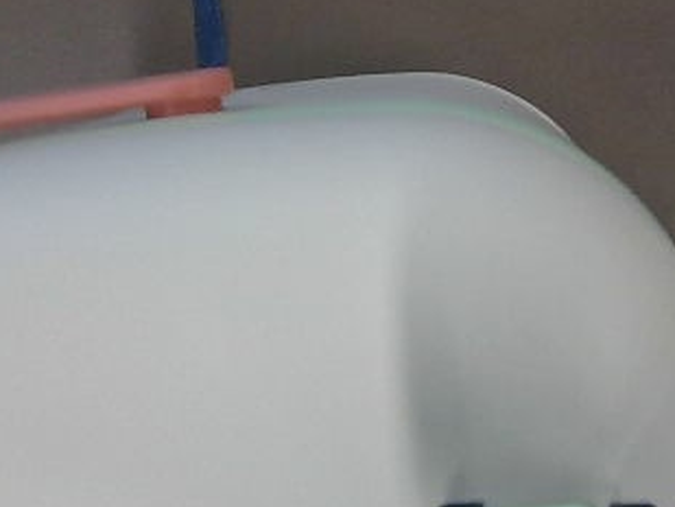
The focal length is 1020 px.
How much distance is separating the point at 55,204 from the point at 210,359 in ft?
0.120

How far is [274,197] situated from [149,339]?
0.031 meters

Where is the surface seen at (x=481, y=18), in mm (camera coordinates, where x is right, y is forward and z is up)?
(46, 321, 75)

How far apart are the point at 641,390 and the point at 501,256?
0.109ft

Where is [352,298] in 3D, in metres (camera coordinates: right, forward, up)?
(0.003, 0.168, -0.007)

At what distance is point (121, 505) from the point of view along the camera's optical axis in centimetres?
18.2

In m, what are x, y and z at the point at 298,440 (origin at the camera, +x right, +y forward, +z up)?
(-0.006, 0.174, -0.031)

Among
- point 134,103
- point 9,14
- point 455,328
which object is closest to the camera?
point 455,328

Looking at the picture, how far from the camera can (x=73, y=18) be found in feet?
1.108

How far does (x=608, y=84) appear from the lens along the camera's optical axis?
0.320m

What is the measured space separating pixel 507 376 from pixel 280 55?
0.190 m

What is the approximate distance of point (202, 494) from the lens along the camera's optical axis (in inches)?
7.06

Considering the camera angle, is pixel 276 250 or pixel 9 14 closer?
pixel 276 250

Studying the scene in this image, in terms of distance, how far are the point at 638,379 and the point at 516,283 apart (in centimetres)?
2.7

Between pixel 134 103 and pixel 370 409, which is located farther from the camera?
pixel 134 103

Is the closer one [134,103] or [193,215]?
[193,215]

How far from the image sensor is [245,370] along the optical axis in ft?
0.568

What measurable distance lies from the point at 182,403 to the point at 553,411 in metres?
0.062

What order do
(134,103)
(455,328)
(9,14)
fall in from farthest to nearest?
1. (9,14)
2. (134,103)
3. (455,328)

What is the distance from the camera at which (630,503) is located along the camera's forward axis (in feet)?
0.553

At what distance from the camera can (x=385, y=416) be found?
170 millimetres

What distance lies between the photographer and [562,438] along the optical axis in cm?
16.9

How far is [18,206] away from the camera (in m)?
0.178
